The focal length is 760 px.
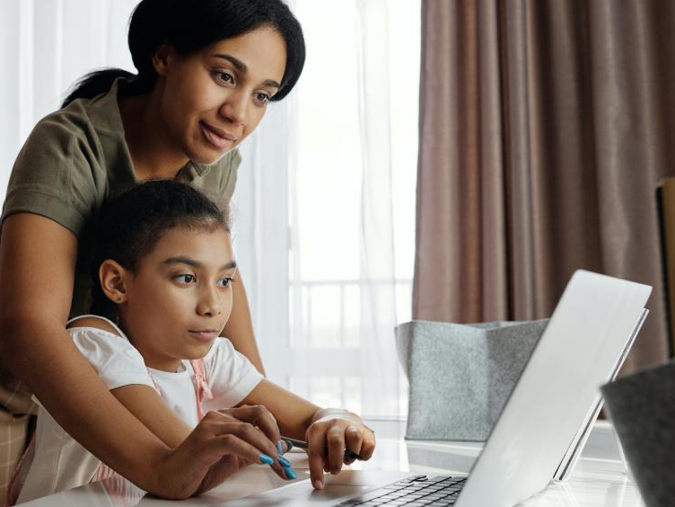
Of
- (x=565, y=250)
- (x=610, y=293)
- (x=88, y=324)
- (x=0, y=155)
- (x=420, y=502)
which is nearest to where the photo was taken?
(x=610, y=293)

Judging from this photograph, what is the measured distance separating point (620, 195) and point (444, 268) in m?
0.53

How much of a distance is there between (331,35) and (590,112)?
2.75ft

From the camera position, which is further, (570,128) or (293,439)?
(570,128)

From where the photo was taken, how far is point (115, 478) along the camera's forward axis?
70cm

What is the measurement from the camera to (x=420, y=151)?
229 centimetres

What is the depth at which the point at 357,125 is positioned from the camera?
7.95ft

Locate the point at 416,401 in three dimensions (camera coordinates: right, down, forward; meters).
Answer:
(0.12, 0.22, 1.16)

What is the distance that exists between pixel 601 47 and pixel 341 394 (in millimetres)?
1270

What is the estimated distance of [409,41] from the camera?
240 centimetres

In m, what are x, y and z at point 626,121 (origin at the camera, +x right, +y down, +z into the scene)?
(0.81, -0.37, 2.16)

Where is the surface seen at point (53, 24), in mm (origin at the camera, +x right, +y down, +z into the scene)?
(-997, -802, 2643)

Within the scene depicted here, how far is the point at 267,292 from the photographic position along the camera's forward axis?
2.41 meters

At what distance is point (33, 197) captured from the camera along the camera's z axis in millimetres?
824

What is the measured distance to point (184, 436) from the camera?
2.45 feet

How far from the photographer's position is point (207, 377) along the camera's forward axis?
40.4 inches

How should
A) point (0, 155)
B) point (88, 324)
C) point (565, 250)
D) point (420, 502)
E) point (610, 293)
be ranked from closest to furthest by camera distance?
point (610, 293)
point (420, 502)
point (88, 324)
point (565, 250)
point (0, 155)

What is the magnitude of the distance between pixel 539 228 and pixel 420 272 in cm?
36

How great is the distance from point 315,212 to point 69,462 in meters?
1.67

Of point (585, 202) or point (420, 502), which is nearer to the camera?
point (420, 502)

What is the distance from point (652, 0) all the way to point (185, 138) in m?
1.69

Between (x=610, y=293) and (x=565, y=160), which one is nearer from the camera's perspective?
(x=610, y=293)

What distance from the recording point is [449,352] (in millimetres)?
1177
